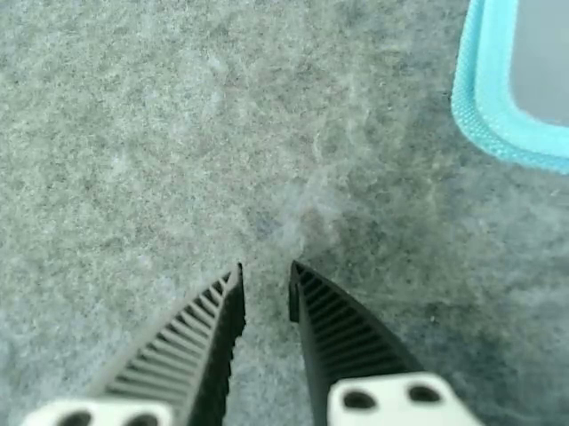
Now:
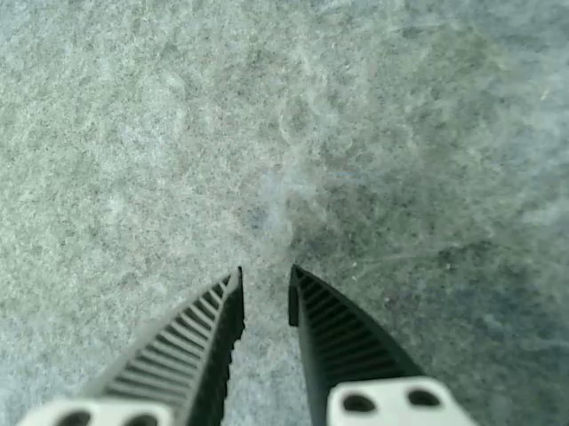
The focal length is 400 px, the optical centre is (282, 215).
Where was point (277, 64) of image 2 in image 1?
[324, 83]
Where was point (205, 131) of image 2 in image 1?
[235, 123]
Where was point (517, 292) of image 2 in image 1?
[487, 358]
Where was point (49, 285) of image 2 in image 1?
[20, 224]
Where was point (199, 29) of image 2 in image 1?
[256, 23]
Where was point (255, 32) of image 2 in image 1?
[311, 45]
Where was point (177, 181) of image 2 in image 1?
[192, 161]
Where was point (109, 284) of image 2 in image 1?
[90, 242]
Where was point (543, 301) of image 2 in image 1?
[507, 372]
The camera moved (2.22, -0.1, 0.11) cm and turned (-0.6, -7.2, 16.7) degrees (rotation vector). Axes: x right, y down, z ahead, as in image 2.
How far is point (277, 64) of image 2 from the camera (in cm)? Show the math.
Match in image 1: (324, 83)
Lens distortion: small
With the camera's turn undone = (324, 83) rotated by (0.6, 7.2, -16.7) degrees = (334, 62)
Disparity in x = 334 - 277 = 57 px
Pixels from centre = 334 - 282 = 52 px
Depth = (focal length * move right - pixels from centre * move ahead) / disparity = (400 * 2.22 - 52 * 0.11) / 57 = (888 - 5.72) / 57 = 882.28 / 57 = 15.5 cm
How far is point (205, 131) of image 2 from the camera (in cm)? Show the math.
Match in image 1: (235, 123)
Lens distortion: small
With the camera's turn undone = (235, 123) rotated by (0.6, 7.2, -16.7) degrees = (260, 130)
Disparity in x = 260 - 205 = 55 px
Pixels from centre = 260 - 282 = -22 px
Depth = (focal length * move right - pixels from centre * move ahead) / disparity = (400 * 2.22 - (-22) * 0.11) / 55 = (888 - (-2.42)) / 55 = 890.42 / 55 = 16.2 cm
